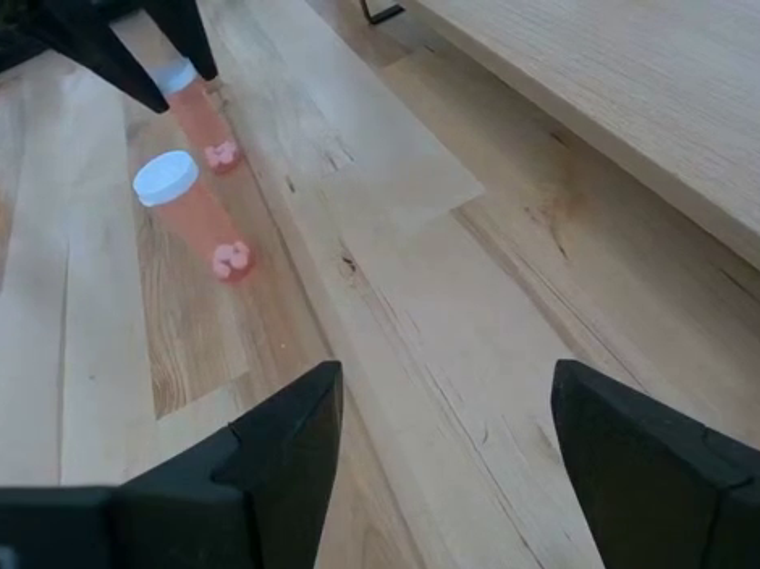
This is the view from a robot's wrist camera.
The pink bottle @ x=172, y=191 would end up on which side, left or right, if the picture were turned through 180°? right
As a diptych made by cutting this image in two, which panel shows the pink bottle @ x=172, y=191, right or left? left
